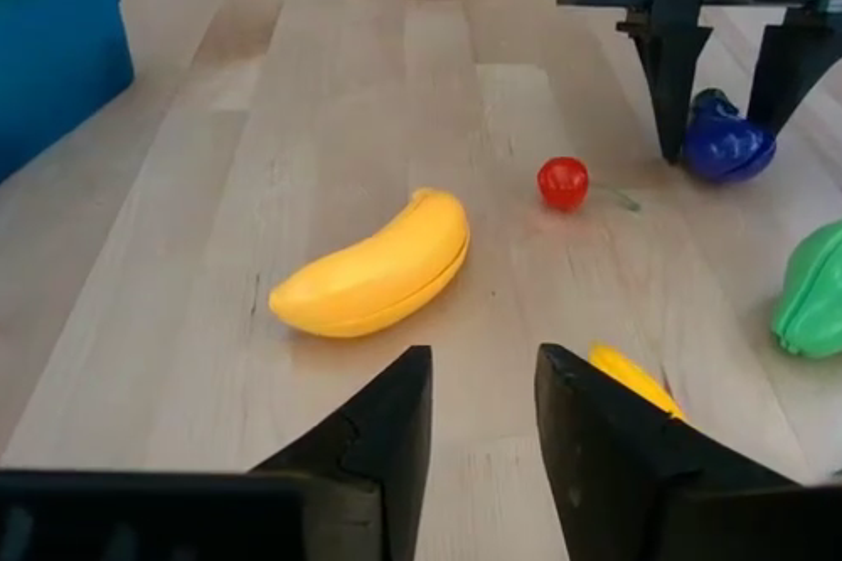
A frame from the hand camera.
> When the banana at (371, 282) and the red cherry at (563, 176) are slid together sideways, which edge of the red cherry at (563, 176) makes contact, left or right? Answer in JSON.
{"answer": "left"}
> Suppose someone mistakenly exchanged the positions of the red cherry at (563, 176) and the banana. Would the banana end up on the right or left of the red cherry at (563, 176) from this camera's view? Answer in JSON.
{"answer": "right"}
